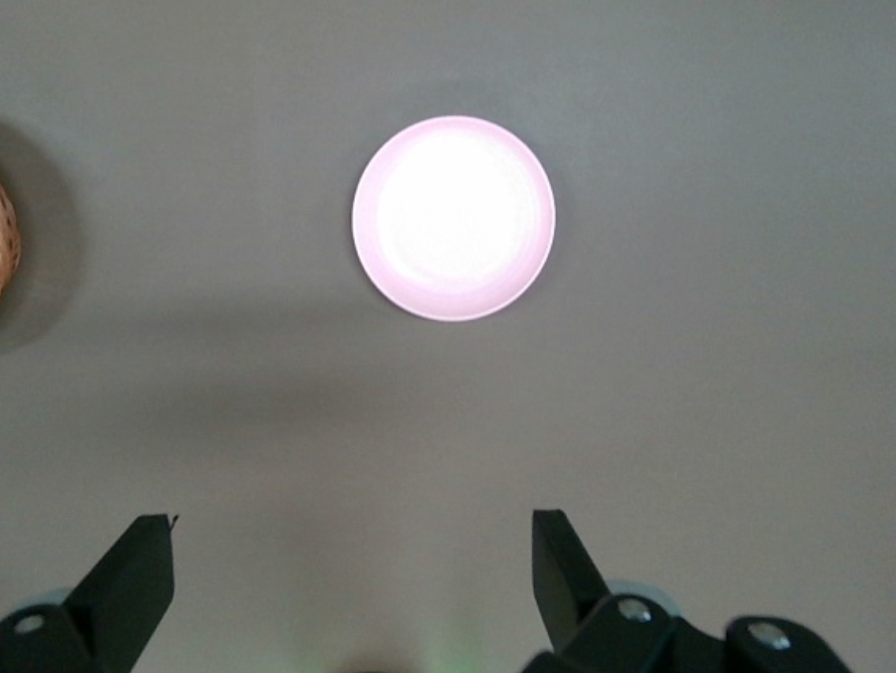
Compute the depth of the pink plate in camera coordinates. No need to be exact.
=> roughly 609 mm
What's the actual width across the pink plate? No need to be exact.
=> roughly 196 mm
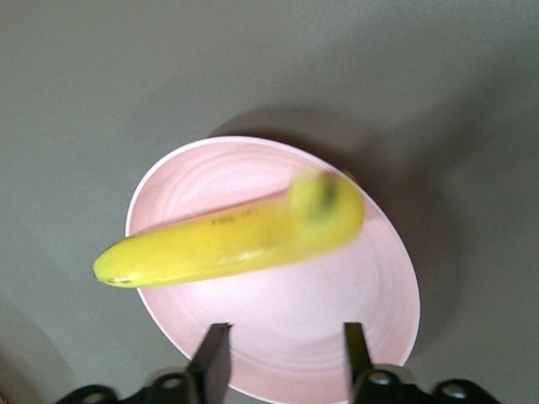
Compute the depth of the pink plate in camera coordinates. No need to be exact.
=> roughly 285 mm
What's the actual width across the banana? No need to be exact.
=> roughly 38 mm
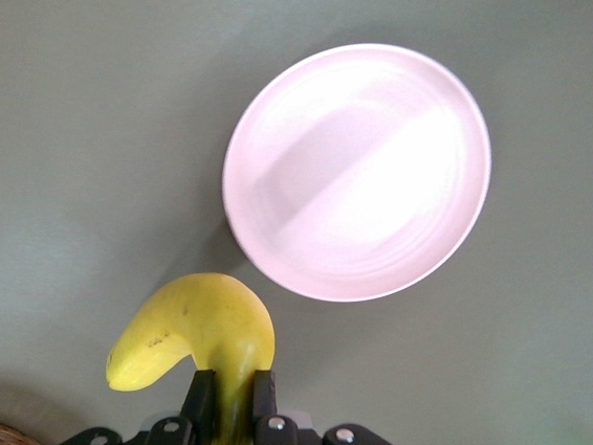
Compute the depth of the pink plate in camera coordinates. No need to be exact.
=> roughly 318 mm
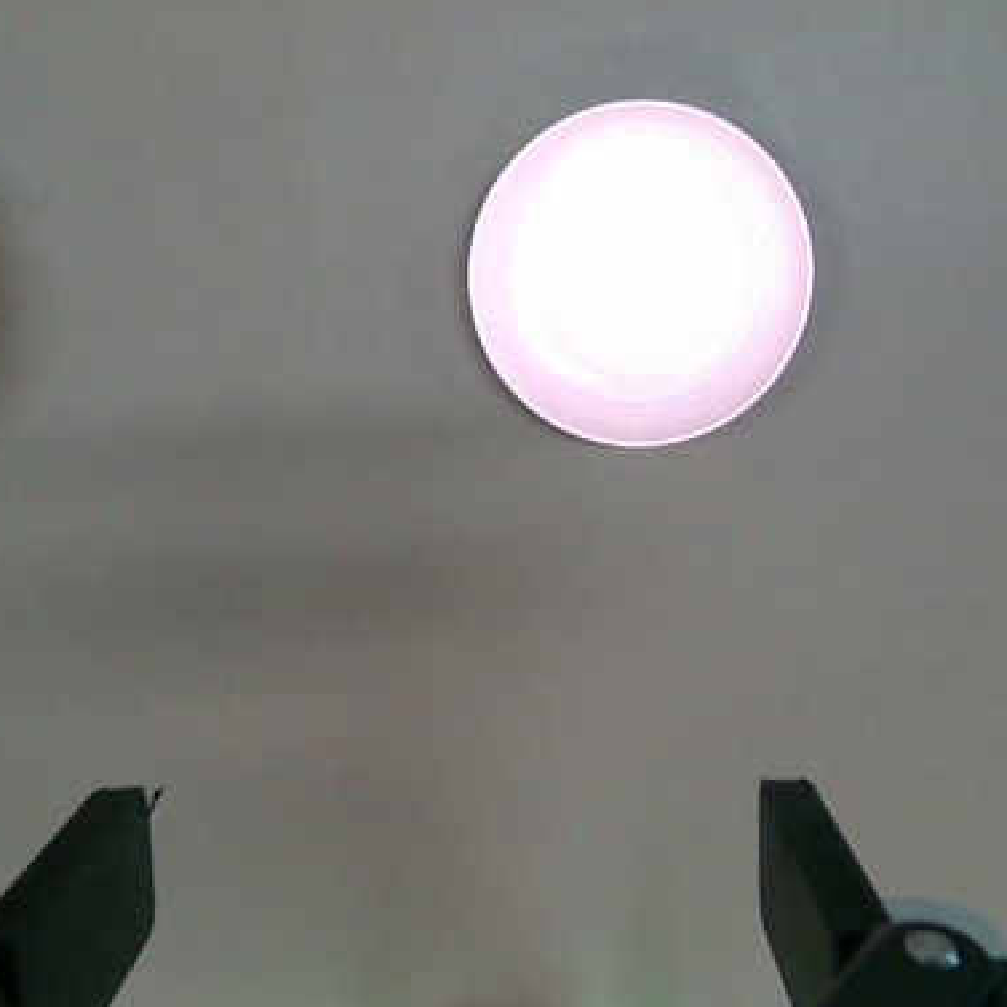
Compute the depth of the pink plate in camera coordinates. No need to be exact.
=> roughly 606 mm
